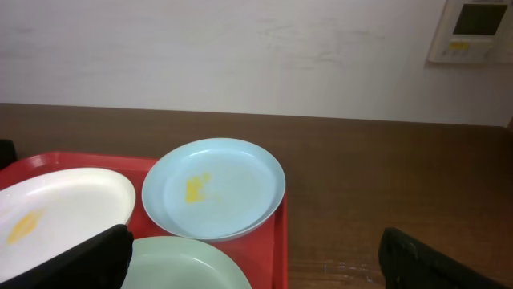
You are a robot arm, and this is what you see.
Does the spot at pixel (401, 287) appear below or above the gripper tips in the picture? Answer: below
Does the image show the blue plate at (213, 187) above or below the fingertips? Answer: above
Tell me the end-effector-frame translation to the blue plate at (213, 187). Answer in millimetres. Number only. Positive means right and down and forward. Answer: (-58, 134, 231)
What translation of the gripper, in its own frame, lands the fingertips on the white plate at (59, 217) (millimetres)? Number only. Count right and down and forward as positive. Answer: (-239, 142, 176)
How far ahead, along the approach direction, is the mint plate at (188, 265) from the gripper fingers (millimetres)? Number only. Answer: 113
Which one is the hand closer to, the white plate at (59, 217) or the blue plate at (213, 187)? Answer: blue plate
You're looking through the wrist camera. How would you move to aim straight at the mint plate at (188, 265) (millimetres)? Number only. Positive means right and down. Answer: (-66, 147)
